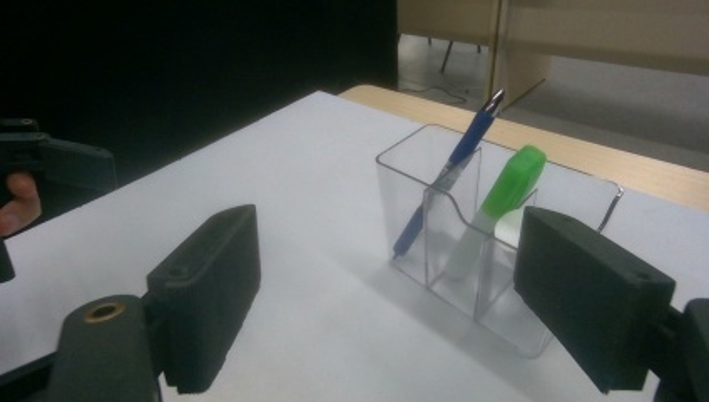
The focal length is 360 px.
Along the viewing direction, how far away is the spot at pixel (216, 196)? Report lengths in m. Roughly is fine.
That's 0.4 metres.
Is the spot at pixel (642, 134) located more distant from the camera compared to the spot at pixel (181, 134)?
yes
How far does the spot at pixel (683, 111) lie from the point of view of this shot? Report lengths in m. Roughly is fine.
The spot at pixel (683, 111) sits about 1.6 metres away.
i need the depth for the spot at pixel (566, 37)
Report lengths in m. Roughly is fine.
The spot at pixel (566, 37) sits about 1.4 metres away.
